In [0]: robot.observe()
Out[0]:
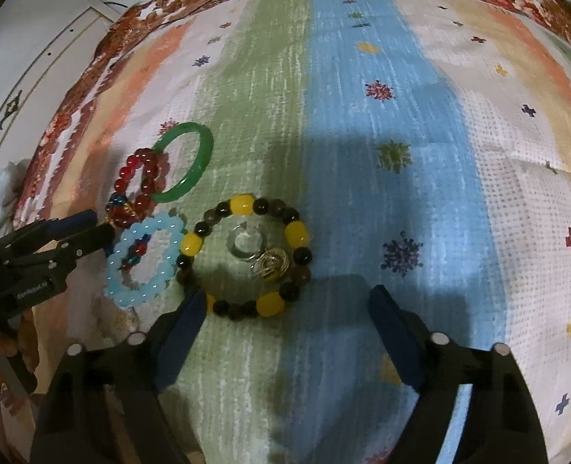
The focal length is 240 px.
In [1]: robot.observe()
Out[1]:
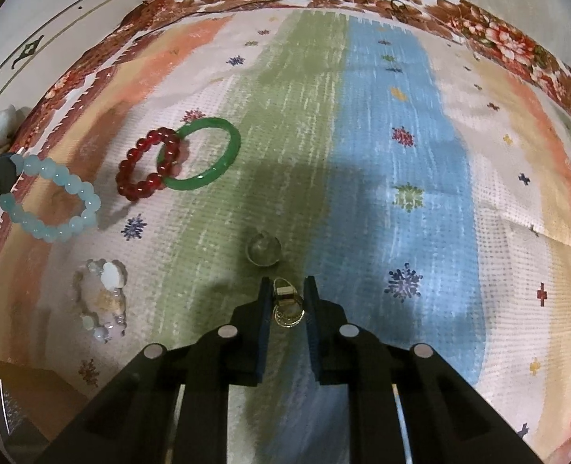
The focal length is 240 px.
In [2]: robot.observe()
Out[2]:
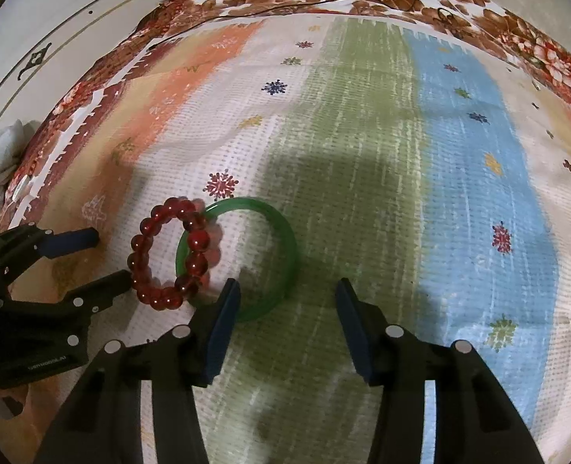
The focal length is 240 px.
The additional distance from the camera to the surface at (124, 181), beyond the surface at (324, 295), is 5.4 centimeters.
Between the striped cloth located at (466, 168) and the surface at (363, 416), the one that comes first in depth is the surface at (363, 416).
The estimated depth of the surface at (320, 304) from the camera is 11.8 centimeters.
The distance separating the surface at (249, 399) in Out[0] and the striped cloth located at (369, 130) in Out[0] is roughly 17.6 centimeters.
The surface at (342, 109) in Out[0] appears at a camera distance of 15.1 centimeters.
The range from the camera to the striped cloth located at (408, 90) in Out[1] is 20.1 centimeters.
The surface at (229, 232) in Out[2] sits 14.1 centimeters from the camera.
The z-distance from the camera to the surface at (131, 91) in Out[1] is 24.3 centimeters.
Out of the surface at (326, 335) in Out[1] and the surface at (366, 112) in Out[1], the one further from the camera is the surface at (366, 112) in Out[1].
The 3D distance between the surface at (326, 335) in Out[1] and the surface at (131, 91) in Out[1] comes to 36.4 centimeters.
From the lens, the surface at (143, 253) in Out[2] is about 14.3 centimeters away.
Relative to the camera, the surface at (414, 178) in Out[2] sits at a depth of 13.7 centimeters.
